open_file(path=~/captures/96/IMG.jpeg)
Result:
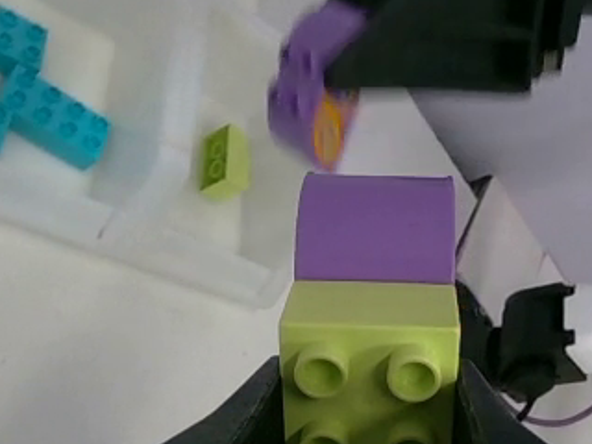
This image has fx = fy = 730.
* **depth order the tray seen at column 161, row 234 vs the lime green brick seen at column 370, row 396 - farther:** the tray
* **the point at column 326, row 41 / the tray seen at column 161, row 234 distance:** 21.8 cm
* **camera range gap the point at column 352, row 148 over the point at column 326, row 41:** 42.5 cm
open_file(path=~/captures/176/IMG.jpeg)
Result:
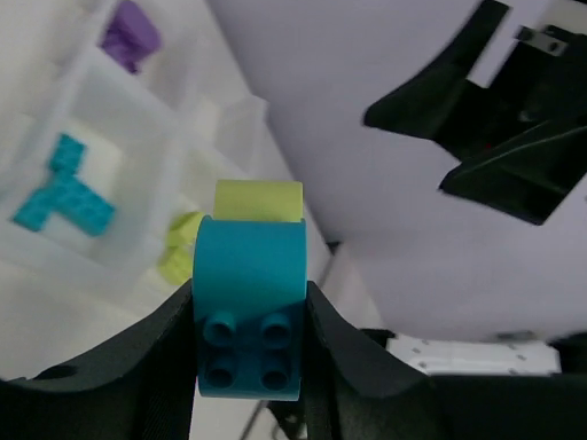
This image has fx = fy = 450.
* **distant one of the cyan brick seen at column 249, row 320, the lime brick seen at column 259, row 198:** the lime brick
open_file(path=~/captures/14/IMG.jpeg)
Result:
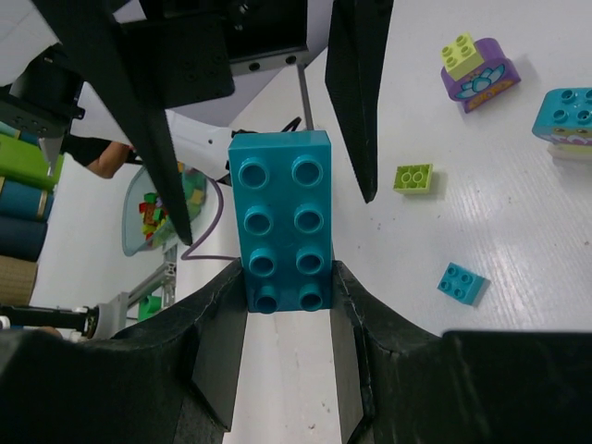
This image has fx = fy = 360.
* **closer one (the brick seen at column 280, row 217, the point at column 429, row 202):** the brick seen at column 280, row 217
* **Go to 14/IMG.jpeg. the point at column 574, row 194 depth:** 32.0 cm
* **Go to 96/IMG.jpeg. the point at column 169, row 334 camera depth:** 49.4 cm
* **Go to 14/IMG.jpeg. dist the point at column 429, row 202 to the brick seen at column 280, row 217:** 35.0 cm
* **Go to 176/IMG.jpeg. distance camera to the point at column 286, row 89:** 75.3 cm
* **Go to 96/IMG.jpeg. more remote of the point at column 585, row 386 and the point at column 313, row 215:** the point at column 585, row 386
